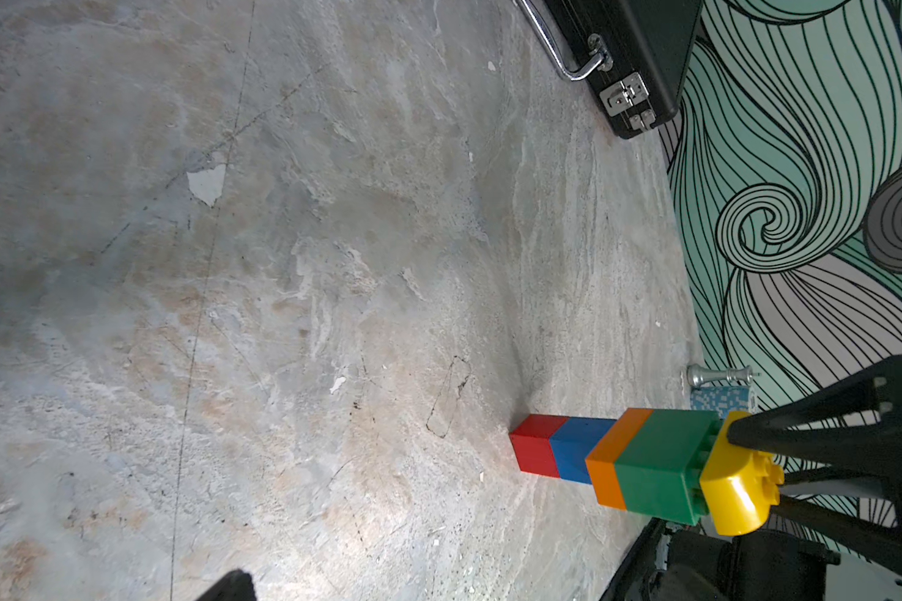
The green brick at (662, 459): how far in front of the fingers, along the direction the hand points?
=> ~12.0 cm
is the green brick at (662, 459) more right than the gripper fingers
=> yes
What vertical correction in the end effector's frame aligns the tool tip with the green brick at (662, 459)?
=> down by 7.0 cm
